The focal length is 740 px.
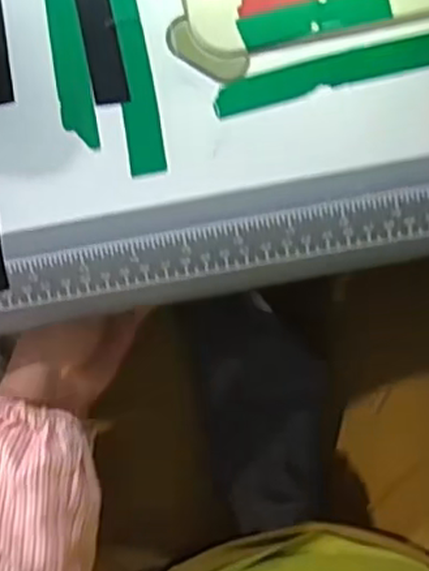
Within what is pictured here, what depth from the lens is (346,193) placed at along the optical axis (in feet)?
1.19

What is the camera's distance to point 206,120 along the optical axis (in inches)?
14.21

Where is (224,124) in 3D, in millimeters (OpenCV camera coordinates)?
(4, -77, 362)

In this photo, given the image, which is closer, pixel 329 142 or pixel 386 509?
pixel 329 142

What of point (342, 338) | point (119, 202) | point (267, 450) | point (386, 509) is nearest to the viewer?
point (119, 202)

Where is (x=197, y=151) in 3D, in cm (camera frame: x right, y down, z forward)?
(-0.9, -6.4, 35.9)

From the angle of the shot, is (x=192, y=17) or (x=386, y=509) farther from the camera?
(x=386, y=509)

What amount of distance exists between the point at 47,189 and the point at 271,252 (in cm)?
11.4

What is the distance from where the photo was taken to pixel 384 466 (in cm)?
54.0

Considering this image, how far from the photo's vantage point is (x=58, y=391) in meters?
0.42

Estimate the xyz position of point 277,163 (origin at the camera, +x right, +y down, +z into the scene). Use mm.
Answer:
(29, -57, 360)

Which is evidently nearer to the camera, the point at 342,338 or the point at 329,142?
the point at 329,142

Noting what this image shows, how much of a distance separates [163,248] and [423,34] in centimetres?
16.0

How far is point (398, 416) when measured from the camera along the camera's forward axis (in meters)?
0.54

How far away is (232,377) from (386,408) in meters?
0.52

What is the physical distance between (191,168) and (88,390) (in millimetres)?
157

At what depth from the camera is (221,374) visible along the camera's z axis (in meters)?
1.04

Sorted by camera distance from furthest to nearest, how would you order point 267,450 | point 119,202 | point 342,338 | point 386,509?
1. point 267,450
2. point 342,338
3. point 386,509
4. point 119,202

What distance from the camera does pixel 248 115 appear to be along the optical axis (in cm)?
36.3

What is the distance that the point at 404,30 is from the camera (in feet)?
1.22

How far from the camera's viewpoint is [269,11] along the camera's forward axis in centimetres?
37.1

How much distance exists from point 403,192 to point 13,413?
0.23 meters

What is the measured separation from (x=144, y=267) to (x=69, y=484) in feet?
0.41
